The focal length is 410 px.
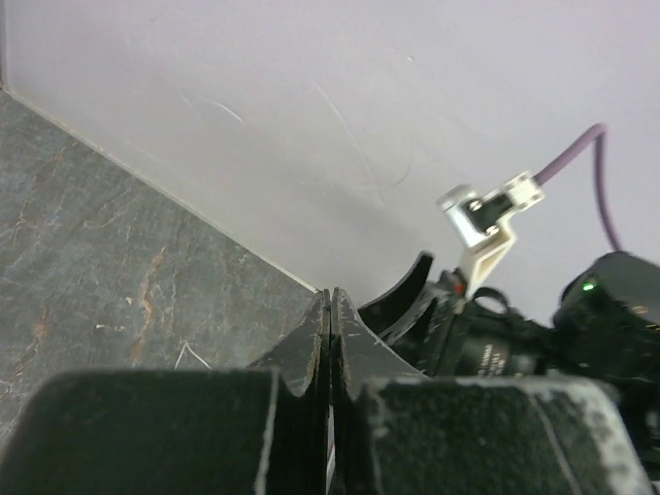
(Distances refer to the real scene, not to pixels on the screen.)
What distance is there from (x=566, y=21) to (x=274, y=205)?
44.4 centimetres

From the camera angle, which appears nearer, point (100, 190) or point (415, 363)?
point (415, 363)

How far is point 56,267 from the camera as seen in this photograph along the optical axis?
0.483m

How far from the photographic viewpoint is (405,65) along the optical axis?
1.558ft

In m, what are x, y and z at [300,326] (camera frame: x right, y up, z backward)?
(-0.010, -0.021, -0.108)

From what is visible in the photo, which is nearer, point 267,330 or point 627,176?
point 627,176

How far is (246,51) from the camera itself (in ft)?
1.698

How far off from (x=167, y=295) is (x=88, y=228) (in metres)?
0.139

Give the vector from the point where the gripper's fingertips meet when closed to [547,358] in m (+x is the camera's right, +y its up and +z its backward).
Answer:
(0.137, -0.051, -0.108)

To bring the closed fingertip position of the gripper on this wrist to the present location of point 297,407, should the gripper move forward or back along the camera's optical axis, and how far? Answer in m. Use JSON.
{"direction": "back", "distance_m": 0.105}

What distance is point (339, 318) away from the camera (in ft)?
0.376

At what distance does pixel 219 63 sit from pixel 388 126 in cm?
24.1

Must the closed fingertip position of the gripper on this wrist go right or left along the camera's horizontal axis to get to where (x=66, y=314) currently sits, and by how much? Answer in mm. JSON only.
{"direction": "left", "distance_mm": 306}

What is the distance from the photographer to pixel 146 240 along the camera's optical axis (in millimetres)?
570

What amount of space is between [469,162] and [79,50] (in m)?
0.572

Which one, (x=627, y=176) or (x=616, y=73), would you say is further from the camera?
(x=627, y=176)

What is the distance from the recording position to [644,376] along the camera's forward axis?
22.0cm

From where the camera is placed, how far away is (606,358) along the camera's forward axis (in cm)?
22.0

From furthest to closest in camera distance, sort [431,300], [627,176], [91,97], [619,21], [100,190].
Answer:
[91,97] → [100,190] → [627,176] → [619,21] → [431,300]

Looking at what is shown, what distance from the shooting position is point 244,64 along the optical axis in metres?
0.528

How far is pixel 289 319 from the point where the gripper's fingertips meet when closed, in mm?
479

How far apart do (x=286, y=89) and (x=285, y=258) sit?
0.271 meters

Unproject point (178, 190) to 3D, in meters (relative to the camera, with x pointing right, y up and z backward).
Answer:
(-0.255, 0.094, -0.652)

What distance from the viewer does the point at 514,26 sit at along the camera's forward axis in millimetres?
422

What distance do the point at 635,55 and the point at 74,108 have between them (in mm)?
760

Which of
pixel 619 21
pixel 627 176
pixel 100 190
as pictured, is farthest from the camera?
pixel 100 190

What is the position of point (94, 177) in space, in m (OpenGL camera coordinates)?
(-0.354, 0.103, -0.586)
